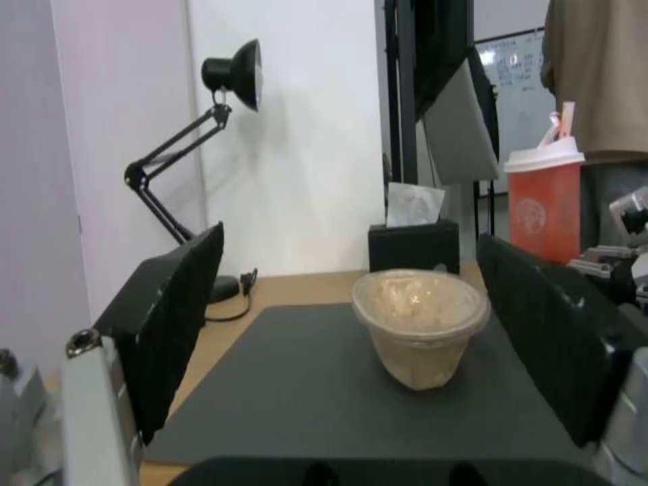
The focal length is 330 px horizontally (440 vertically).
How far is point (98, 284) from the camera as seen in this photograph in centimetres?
103.2

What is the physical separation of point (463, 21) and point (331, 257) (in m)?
0.562

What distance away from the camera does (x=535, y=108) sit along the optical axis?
2.537 meters

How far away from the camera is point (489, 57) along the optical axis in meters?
2.578

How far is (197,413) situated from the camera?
0.366 m

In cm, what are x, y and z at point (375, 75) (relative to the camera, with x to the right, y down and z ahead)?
(14.3, -34.2, 87.9)

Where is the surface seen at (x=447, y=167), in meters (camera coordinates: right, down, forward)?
(0.798, -0.372, 2.078)

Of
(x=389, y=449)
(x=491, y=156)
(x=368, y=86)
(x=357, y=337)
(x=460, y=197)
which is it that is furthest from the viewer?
(x=460, y=197)

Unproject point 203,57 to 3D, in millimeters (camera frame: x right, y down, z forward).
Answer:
(-345, -409, 944)

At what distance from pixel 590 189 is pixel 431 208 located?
0.856 metres

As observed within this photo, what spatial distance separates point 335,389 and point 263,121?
2.310ft

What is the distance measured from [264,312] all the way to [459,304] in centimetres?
37.8

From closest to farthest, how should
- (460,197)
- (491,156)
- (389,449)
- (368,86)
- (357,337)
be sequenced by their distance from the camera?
1. (389,449)
2. (357,337)
3. (368,86)
4. (491,156)
5. (460,197)

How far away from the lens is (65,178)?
0.975 metres

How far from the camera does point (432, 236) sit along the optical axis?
2.376 feet

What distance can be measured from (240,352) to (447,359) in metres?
0.306

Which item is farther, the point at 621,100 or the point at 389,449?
the point at 621,100

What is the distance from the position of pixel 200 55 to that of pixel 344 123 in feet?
1.463

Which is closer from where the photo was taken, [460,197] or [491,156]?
[491,156]

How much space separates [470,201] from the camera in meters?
2.886

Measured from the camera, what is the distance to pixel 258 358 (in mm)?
470

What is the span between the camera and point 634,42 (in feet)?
3.303

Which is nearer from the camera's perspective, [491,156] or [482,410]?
[482,410]
